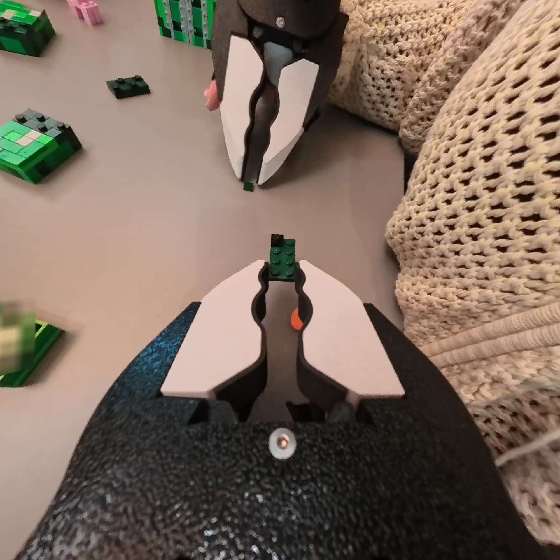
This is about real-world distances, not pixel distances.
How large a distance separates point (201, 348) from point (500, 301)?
0.441 feet

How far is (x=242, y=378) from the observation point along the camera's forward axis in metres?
0.067

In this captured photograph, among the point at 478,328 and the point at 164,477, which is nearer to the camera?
the point at 164,477

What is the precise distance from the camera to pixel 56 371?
0.419 ft

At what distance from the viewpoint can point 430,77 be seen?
0.218m

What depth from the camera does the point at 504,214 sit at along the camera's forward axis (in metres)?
0.108

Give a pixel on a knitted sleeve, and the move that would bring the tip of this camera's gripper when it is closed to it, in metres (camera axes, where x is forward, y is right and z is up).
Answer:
(484, 212), offset (-0.029, 0.100, 0.024)

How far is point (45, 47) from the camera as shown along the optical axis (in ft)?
0.744

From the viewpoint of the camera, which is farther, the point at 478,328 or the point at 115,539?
the point at 478,328

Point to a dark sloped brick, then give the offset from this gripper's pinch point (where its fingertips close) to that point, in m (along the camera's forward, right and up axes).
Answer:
[129, 86], offset (0.077, -0.142, 0.173)

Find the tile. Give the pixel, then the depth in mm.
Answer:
[248,185], 208 mm

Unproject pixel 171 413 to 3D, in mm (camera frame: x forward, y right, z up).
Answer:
(58, -27, -33)

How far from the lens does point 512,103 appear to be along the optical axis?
0.346ft

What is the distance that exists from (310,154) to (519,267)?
0.671 feet

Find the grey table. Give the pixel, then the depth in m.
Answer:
(151, 227), 0.175 m

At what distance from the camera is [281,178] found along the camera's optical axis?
22.4 cm

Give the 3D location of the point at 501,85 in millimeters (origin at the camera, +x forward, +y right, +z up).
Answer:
(111, 105, 92)

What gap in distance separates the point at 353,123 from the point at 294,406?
316mm

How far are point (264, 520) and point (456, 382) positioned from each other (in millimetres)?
128

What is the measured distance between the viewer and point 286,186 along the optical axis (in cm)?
22.1

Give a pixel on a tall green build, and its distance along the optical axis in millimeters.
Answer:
(185, 21), 264 millimeters
